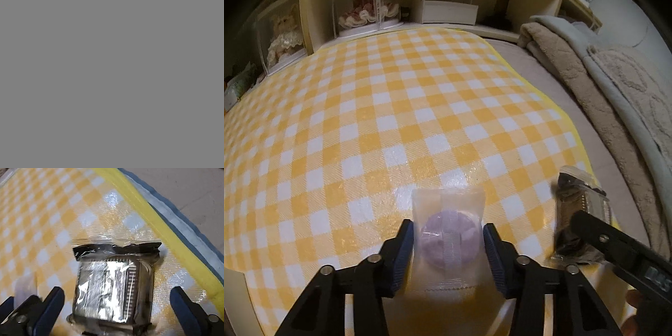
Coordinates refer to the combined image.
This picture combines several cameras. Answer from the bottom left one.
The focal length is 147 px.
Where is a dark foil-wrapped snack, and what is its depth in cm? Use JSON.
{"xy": [114, 284], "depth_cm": 10.6}
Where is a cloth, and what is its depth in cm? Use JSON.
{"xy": [28, 215], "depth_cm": 22.8}
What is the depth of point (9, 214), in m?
0.257
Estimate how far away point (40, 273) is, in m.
0.174
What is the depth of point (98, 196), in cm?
18.0
